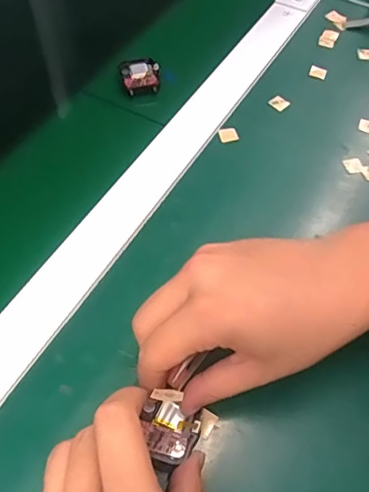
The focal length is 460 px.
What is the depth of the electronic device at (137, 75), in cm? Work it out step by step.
Endpoints: (119, 75), (159, 75)
Real size ≈ 3.9 cm
Size in the image = 159 − 119 = 40 px
Depth = focal length × real size ÷ size in the image = 460 × 3.9 ÷ 40 = 44.9 cm
